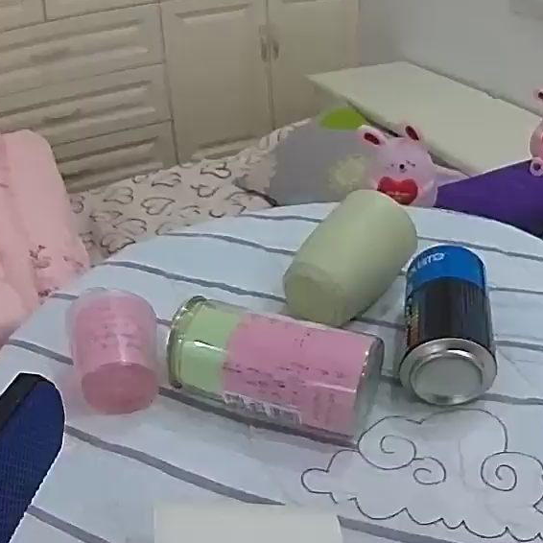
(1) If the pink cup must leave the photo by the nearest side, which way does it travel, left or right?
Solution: Left.
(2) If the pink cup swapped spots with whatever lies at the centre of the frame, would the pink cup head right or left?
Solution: Right.
